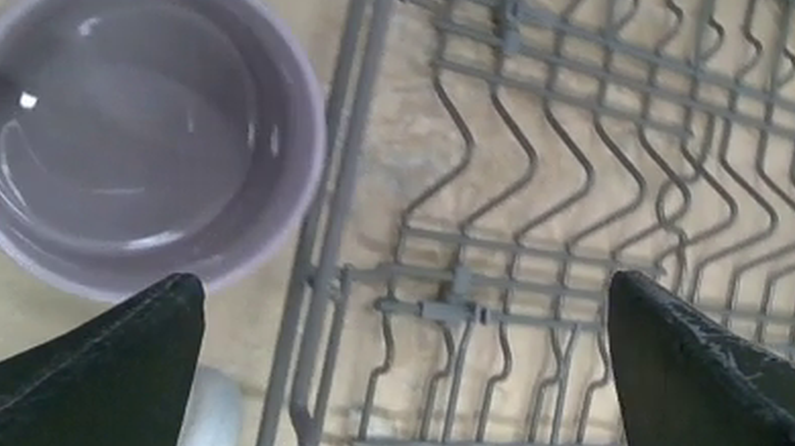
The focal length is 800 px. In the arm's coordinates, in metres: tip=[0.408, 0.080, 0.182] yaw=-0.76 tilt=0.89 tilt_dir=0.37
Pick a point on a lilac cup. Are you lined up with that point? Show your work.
Lilac cup: at (133, 129)
Spot straight below the gripper: (271, 227)
Gap right in the image: about -0.028 m
Gap up in the image: about 0.027 m
Image right, in the arm's axes = (cos(yaw), sin(yaw)) = (cos(-0.76), sin(-0.76)) = (0.725, -0.689)
Image up, in the arm's axes = (-sin(yaw), cos(yaw)) = (0.689, 0.725)
Move = gap right * image right + gap up * image up = -0.028 * (0.725, -0.689) + 0.027 * (0.689, 0.725) = (-0.002, 0.039) m
Target = tip + move = (0.408, 0.080) + (-0.002, 0.039) = (0.406, 0.119) m
Distance to move = sqrt((-0.002)^2 + 0.039^2) = 0.039 m
Lined up (within 0.02 m)? 0.039 >= 0.02, so no
